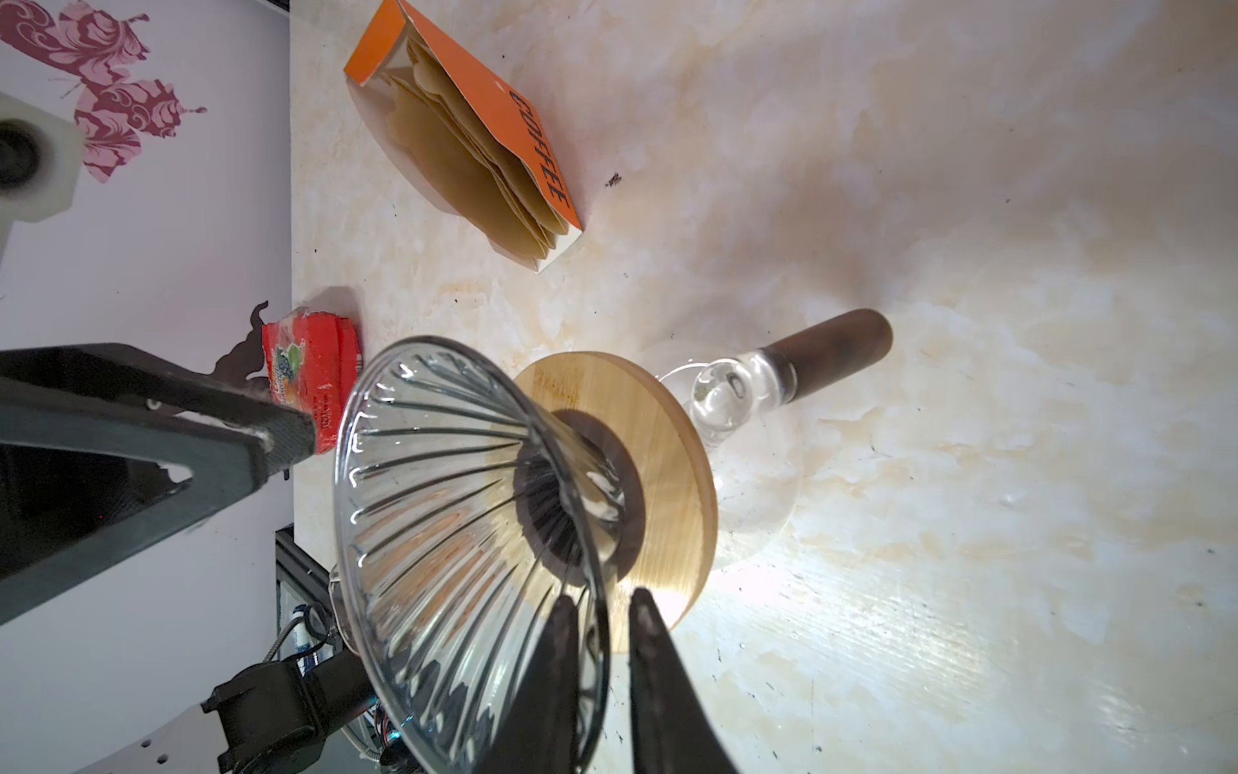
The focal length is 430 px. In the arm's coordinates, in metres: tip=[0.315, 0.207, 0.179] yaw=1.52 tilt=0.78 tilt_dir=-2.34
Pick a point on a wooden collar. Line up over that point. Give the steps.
Wooden collar: pixel (669, 469)
Spot straight below the gripper: (690, 545)
Gap right in the image ≈ -0.006 m
Gap up in the image ≈ 0.022 m
Image right, in the arm's axes = (cos(yaw), sin(yaw)) = (cos(1.52), sin(1.52)) = (0.051, 0.999)
Image up, in the arm's axes = (-sin(yaw), cos(yaw)) = (-0.999, 0.051)
Move = gap right × image right + gap up × image up = -0.006 × (0.051, 0.999) + 0.022 × (-0.999, 0.051) = (-0.022, -0.005) m
Target = tip + move = (0.315, 0.207) + (-0.022, -0.005) = (0.293, 0.202) m
Distance to move = √((-0.022)² + (-0.005)²) = 0.023 m
Already lined up (within 0.02 m)? 0.023 ≥ 0.02, so no
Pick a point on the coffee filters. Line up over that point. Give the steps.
Coffee filters: pixel (442, 147)
Spot straight below the gripper: (690, 545)
Gap right in the image ≈ -0.172 m
Gap up in the image ≈ 0.177 m
Image right, in the arm's axes = (cos(yaw), sin(yaw)) = (cos(1.52), sin(1.52)) = (0.051, 0.999)
Image up, in the arm's axes = (-sin(yaw), cos(yaw)) = (-0.999, 0.051)
Move = gap right × image right + gap up × image up = -0.172 × (0.051, 0.999) + 0.177 × (-0.999, 0.051) = (-0.186, -0.163) m
Target = tip + move = (0.315, 0.207) + (-0.186, -0.163) = (0.129, 0.044) m
Distance to move = √((-0.186)² + (-0.163)²) = 0.247 m
Already lined up (within 0.02 m)? 0.247 ≥ 0.02, so no
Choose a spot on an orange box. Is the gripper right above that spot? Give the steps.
Orange box: pixel (536, 160)
Spot straight below the gripper: (690, 545)
Gap right in the image ≈ -0.142 m
Gap up in the image ≈ 0.179 m
Image right, in the arm's axes = (cos(yaw), sin(yaw)) = (cos(1.52), sin(1.52)) = (0.051, 0.999)
Image up, in the arm's axes = (-sin(yaw), cos(yaw)) = (-0.999, 0.051)
Move = gap right × image right + gap up × image up = -0.142 × (0.051, 0.999) + 0.179 × (-0.999, 0.051) = (-0.186, -0.133) m
Target = tip + move = (0.315, 0.207) + (-0.186, -0.133) = (0.129, 0.074) m
Distance to move = √((-0.186)² + (-0.133)²) = 0.229 m
Lined up (within 0.02 m)? 0.229 ≥ 0.02, so no
